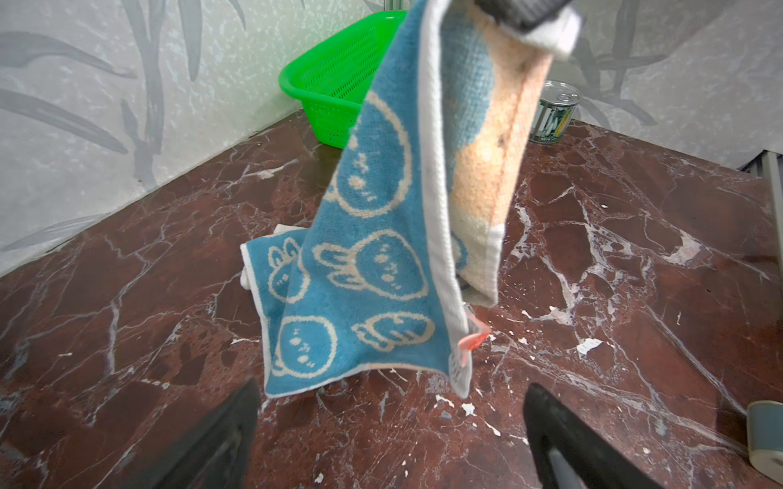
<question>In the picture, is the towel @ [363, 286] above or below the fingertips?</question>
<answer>In the picture, the towel @ [363, 286] is above the fingertips.</answer>
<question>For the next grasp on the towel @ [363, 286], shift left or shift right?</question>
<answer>Left!</answer>
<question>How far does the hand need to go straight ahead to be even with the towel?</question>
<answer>Looks like 77mm.</answer>
